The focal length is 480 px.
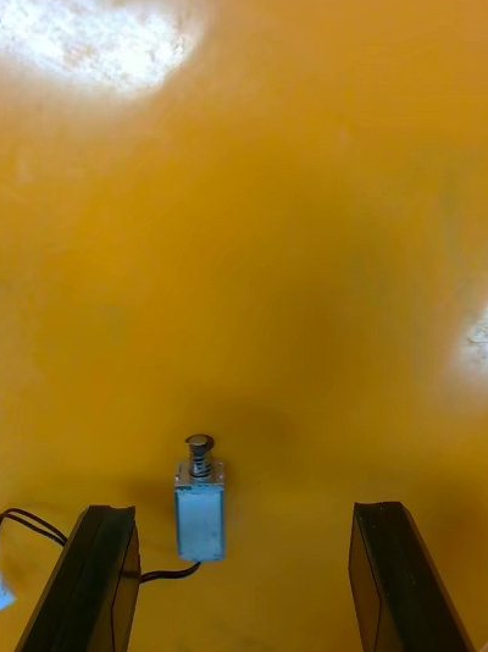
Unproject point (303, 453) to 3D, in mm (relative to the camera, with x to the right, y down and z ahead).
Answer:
(15, 31, 120)

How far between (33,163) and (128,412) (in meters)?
0.06

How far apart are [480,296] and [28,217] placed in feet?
0.32

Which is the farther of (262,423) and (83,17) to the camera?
(262,423)

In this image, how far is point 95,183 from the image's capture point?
0.302ft

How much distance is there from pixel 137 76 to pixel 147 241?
0.102ft

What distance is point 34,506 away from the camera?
11.8cm

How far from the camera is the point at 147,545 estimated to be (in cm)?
12.5

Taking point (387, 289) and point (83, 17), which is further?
point (387, 289)

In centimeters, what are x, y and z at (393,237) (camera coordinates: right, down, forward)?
(3.2, -1.9, 10.2)

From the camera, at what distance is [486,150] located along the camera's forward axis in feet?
0.32

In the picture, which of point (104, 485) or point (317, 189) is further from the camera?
point (104, 485)

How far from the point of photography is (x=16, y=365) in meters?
0.10

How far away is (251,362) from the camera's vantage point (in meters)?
0.11

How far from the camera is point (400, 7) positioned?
0.280 feet

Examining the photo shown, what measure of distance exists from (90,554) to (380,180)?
90mm

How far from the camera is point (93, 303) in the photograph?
0.331ft

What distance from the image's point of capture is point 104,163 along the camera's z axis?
91 mm

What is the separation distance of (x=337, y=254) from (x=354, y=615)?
0.350 ft

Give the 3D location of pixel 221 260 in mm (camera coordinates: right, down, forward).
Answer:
(-5, -14, 100)
